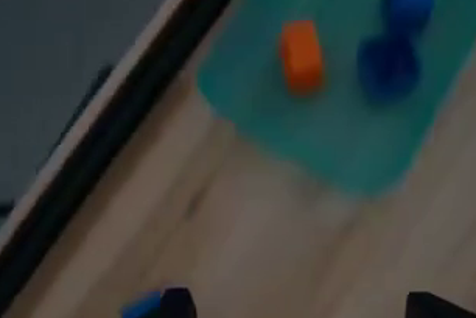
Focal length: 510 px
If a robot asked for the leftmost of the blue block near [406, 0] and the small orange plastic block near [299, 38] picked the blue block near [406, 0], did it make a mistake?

Yes

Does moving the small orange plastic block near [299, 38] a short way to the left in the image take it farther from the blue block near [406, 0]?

Yes

